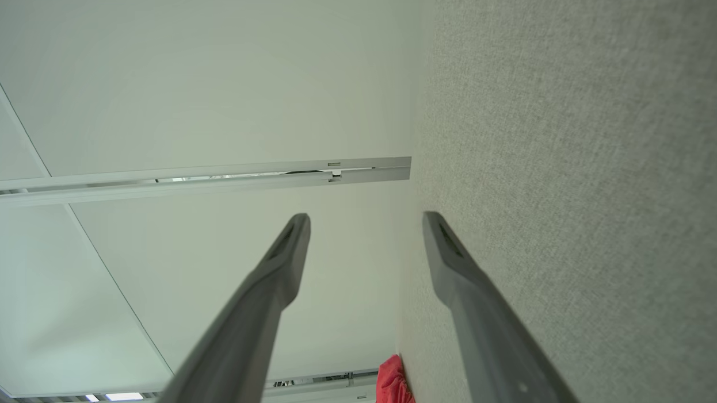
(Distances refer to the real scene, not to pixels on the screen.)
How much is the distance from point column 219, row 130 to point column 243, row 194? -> 19.2 cm.
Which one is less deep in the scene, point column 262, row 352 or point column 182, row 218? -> Point column 262, row 352.
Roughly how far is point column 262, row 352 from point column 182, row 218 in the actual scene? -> 93.4 cm.
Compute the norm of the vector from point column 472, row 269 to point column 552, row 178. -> 10.6 cm.
